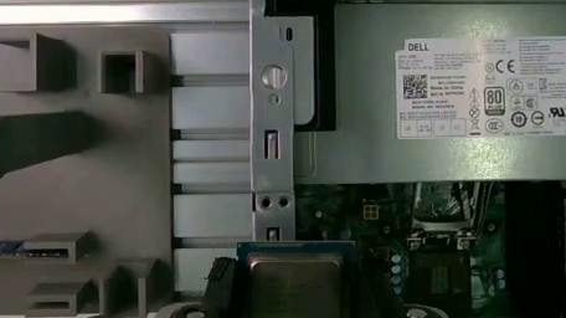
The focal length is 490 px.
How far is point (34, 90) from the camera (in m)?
0.319
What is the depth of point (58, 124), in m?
0.315
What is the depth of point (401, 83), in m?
0.208
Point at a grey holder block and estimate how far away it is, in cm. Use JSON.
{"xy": [42, 66], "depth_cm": 32.8}
